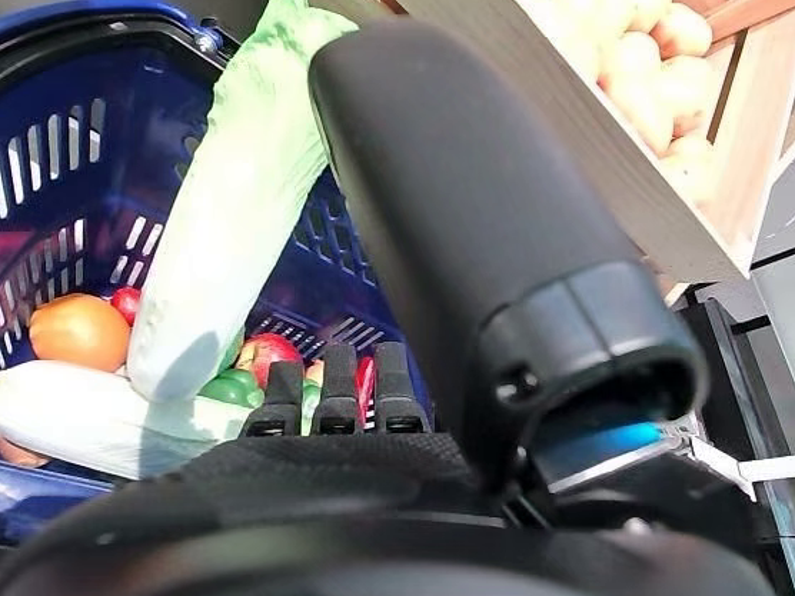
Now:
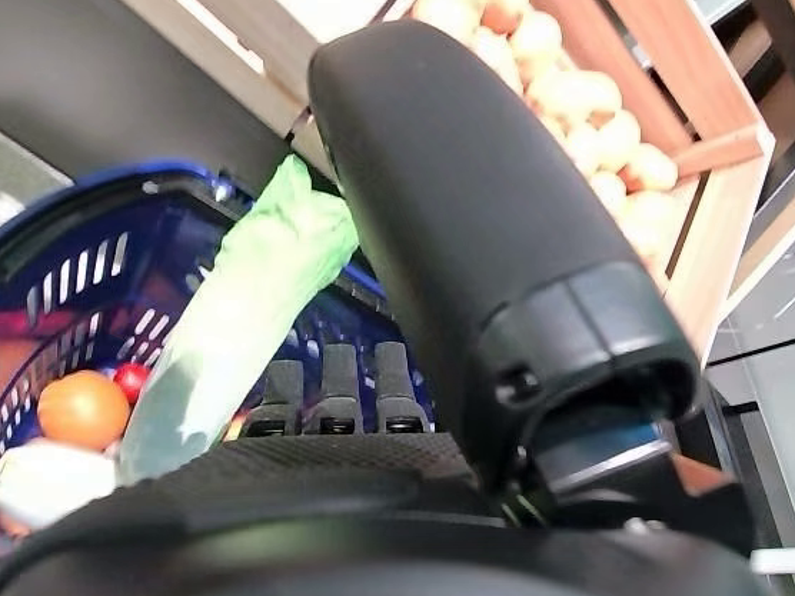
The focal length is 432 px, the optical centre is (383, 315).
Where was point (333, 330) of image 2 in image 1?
[347, 227]
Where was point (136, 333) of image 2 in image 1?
[128, 249]
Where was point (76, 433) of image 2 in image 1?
[74, 358]
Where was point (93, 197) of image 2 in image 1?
[50, 31]
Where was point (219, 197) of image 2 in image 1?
[204, 47]
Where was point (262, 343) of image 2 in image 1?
[275, 221]
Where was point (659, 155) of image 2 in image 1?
[693, 14]
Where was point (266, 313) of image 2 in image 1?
[277, 179]
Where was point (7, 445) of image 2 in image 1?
[0, 367]
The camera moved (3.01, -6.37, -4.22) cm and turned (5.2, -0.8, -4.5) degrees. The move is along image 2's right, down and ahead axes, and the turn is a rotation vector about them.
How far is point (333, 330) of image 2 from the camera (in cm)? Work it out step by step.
Match in image 1: (347, 227)
Lens distortion: small
Corrected for the turn = (347, 227) rotated by (-5.2, 0.8, 4.5) degrees = (359, 265)
Disparity in y = 265 - 330 = -65 px
Pixels from centre = 265 - 315 = -50 px
Depth = (focal length × move down - pixels from centre × move ahead) / disparity = (432 × (-6.37) - (-50) × (-4.22)) / (-65) = (-2751.84 - 211) / (-65) = -2962.84 / (-65) = 45.6 cm
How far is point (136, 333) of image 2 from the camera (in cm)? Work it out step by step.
Match in image 1: (128, 249)
Lens distortion: small
Corrected for the turn = (128, 249) rotated by (-5.2, 0.8, 4.5) degrees = (143, 270)
Disparity in y = 270 - 333 = -63 px
Pixels from centre = 270 - 315 = -45 px
Depth = (focal length × move down - pixels from centre × move ahead) / disparity = (432 × (-6.37) - (-45) × (-4.22)) / (-63) = (-2751.84 - 189.9) / (-63) = -2941.74 / (-63) = 46.7 cm
